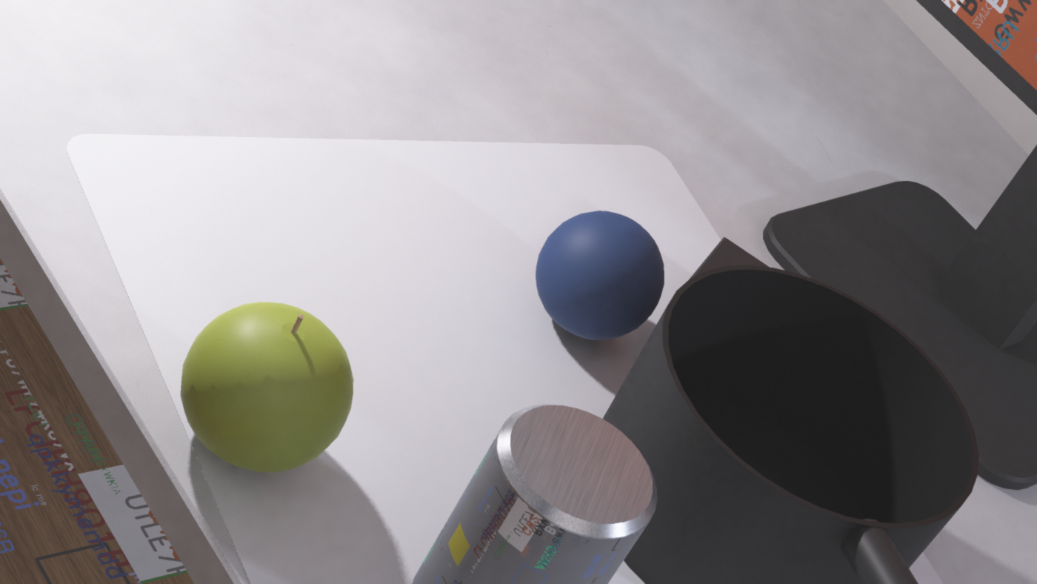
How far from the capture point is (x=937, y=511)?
3.623ft

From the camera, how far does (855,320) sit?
1153mm

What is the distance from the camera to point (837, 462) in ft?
3.90

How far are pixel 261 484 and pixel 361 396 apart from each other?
88mm

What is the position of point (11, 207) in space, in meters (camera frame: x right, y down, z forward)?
(-0.245, -0.041, 1.091)

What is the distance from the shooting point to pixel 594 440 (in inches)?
37.98

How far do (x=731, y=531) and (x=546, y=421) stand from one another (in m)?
0.13

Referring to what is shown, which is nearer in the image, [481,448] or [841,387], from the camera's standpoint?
[481,448]

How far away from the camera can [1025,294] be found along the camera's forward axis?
130.8 centimetres

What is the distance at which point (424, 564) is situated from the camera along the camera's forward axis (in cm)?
99.7

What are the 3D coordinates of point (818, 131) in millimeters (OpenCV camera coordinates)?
(192, -103, 1446)

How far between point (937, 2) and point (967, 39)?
0.03m

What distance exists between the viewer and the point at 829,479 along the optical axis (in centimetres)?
118.5

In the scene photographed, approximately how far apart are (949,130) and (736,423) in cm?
41.2

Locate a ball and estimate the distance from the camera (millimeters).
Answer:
[600,275], 1148 millimeters

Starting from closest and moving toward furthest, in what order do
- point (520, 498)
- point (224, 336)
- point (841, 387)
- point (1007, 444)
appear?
1. point (520, 498)
2. point (224, 336)
3. point (841, 387)
4. point (1007, 444)

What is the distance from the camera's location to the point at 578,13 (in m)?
1.43

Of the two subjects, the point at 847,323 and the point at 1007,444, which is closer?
the point at 847,323
